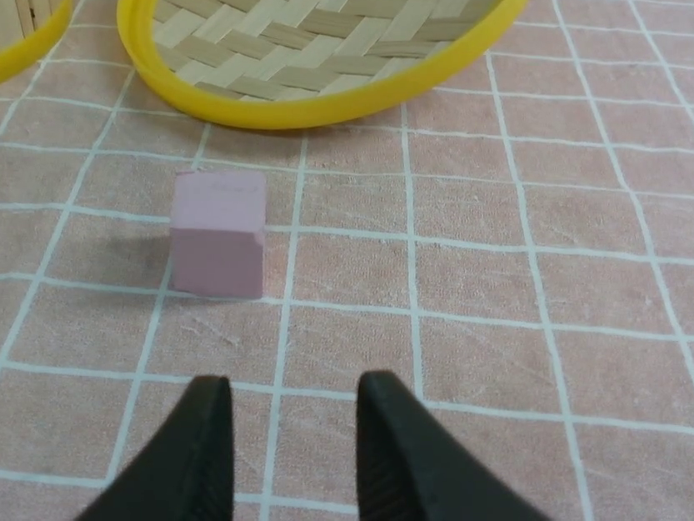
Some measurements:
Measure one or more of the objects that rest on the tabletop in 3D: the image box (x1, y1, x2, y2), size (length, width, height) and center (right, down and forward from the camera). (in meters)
- pink block: [171, 172, 266, 298], [0.034, 0.032, 0.035], [-0.048, -0.009, 0.284] m

